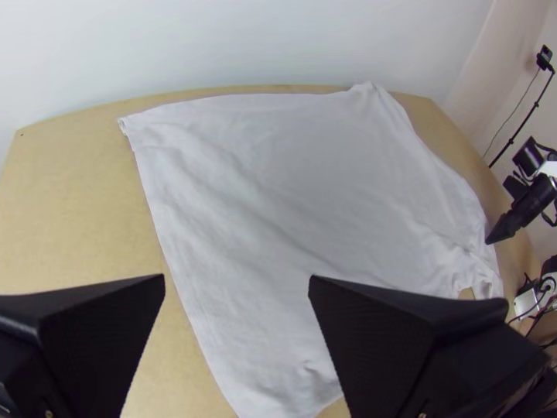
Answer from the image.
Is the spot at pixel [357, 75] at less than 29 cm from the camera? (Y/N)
N.

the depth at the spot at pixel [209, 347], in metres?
0.246 m.

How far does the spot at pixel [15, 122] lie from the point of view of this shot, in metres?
0.321 m.

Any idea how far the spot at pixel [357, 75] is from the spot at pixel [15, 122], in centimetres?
85.4 cm.

